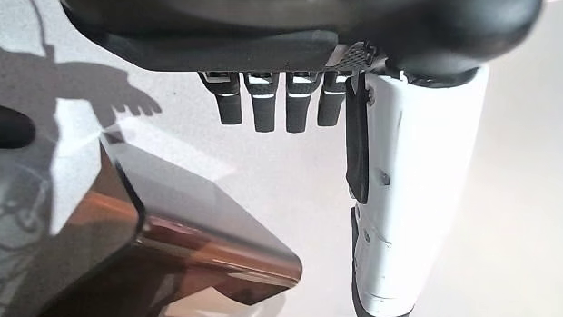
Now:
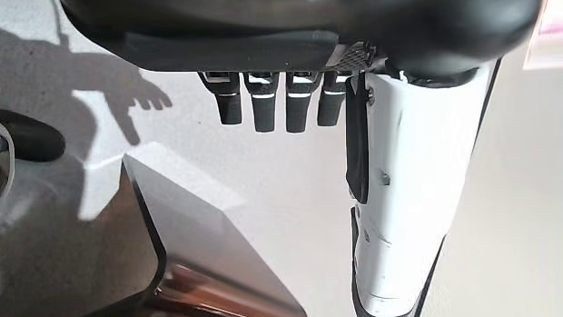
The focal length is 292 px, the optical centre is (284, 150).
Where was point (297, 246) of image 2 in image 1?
[291, 209]
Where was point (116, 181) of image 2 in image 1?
[97, 161]
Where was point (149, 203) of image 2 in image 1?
[127, 170]
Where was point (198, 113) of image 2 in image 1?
[171, 84]
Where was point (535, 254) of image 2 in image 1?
[522, 192]
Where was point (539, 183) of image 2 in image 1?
[523, 123]
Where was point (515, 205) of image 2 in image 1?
[501, 148]
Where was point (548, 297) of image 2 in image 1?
[537, 230]
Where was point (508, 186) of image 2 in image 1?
[493, 131]
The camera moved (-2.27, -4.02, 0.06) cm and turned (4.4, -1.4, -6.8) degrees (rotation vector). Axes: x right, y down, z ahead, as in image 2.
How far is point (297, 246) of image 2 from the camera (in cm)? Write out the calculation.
In image 1: (291, 209)
Lens distortion: small
Corrected for the turn = (291, 209) rotated by (-4.4, 1.4, 6.8) degrees = (290, 234)
Parallax in y = 234 − 246 = -12 px
Pixels from centre = 234 − 150 = 84 px
Depth = (focal length × move down − pixels from centre × move ahead) / parallax = (292 × (-4.02) − 84 × 0.06) / (-12) = (-1173.84 − 5.04) / (-12) = -1178.88 / (-12) = 98.2 cm
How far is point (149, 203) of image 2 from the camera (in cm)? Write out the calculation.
In image 1: (127, 170)
Lens distortion: small
Corrected for the turn = (127, 170) rotated by (-4.4, 1.4, 6.8) degrees = (133, 174)
Parallax in y = 174 − 203 = -29 px
Pixels from centre = 174 − 150 = 24 px
Depth = (focal length × move down − pixels from centre × move ahead) / parallax = (292 × (-4.02) − 24 × 0.06) / (-29) = (-1173.84 − 1.44) / (-29) = -1175.28 / (-29) = 40.5 cm
